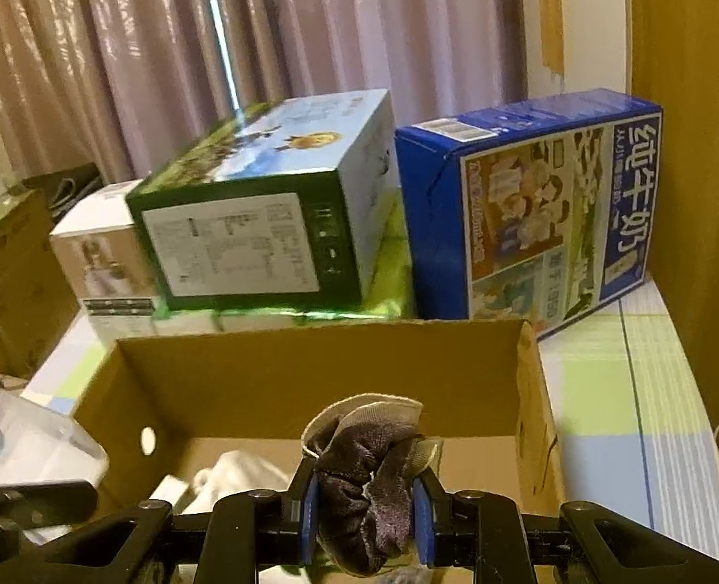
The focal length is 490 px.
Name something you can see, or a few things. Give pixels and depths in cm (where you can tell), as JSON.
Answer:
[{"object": "dark velvet scrunchie", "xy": [366, 485], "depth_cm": 11.8}, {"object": "cardboard box", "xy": [326, 372], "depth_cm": 37.9}, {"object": "clear plastic container", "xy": [25, 445]}]

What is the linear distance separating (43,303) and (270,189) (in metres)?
1.161

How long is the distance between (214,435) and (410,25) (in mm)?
1166

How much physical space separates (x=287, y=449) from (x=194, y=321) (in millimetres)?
153

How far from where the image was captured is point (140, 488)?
0.387m

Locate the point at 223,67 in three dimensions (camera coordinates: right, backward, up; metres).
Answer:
(-0.387, -1.302, 0.654)

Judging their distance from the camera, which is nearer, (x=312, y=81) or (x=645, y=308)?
(x=645, y=308)

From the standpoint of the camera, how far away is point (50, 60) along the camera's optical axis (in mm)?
1364

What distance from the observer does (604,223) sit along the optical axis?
0.461 m

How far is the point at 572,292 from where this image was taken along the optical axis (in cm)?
48.5

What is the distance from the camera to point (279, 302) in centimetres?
44.0

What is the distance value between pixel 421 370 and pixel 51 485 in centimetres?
26.9

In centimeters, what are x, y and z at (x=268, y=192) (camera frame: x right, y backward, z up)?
(-7.0, -38.1, 7.8)

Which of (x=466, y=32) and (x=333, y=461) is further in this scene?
(x=466, y=32)

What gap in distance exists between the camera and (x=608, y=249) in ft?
1.586

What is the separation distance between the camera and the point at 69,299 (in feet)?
4.354

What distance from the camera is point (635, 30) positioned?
0.433 metres

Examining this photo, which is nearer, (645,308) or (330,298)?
(330,298)
